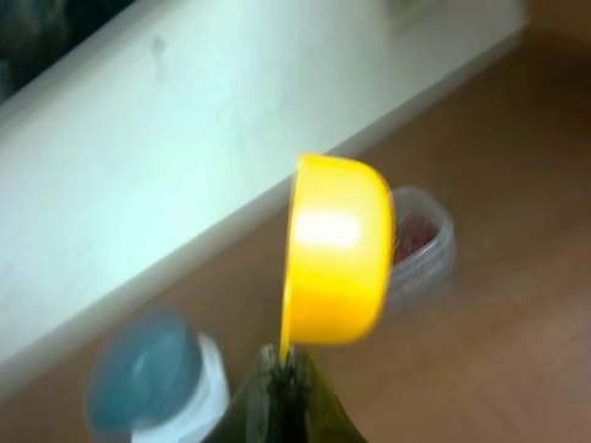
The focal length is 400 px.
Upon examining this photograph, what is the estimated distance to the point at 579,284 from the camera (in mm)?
412

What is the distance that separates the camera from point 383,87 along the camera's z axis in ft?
2.476

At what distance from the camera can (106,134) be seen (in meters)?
0.674

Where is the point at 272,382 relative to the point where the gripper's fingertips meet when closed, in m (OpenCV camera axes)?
(-0.003, -0.005, -0.020)

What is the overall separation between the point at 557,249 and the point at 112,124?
2.195 feet

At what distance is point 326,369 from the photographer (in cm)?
49.2

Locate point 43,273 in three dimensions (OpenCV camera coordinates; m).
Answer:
(-0.507, 0.105, 0.794)

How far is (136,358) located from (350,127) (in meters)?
0.554

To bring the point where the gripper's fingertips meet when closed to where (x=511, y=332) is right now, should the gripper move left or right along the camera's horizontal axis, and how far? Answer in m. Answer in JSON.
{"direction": "right", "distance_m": 0.225}

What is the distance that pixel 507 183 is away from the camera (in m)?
0.538

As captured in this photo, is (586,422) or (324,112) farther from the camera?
(324,112)

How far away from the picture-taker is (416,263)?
44.4 centimetres

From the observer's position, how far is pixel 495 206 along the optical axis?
52.6cm

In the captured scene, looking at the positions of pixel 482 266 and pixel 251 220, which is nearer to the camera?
pixel 482 266

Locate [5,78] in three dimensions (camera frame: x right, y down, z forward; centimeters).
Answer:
(-45.3, -22.4, 61.3)

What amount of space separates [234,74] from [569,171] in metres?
0.514

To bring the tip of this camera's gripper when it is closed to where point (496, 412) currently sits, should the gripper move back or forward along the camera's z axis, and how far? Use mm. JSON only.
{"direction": "forward", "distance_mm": 281}

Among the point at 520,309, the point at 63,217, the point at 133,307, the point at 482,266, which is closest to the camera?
the point at 520,309

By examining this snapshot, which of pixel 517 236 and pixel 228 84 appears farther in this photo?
pixel 228 84

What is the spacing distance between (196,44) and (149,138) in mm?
180

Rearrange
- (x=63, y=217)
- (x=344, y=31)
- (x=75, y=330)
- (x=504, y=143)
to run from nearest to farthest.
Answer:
(x=504, y=143), (x=344, y=31), (x=63, y=217), (x=75, y=330)

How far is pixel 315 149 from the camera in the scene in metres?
0.793

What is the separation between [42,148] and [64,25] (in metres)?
0.201

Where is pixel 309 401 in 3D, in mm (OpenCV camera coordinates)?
(2, 30, 66)

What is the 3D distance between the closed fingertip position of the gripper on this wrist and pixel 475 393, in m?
0.375

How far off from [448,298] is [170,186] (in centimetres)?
53.1

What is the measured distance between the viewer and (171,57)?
0.633m
